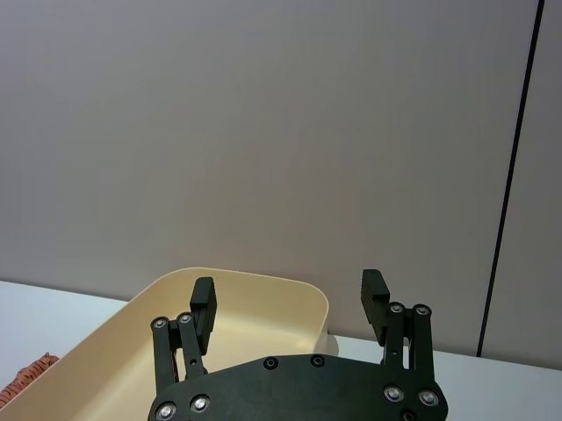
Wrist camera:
camera-nearest of point column 141, row 199 and point column 520, row 230 ... point column 520, row 230
sensor-to-point column 241, row 242 distance ... 17.5 in
distance camera to point column 136, row 324 ... 17.2 in
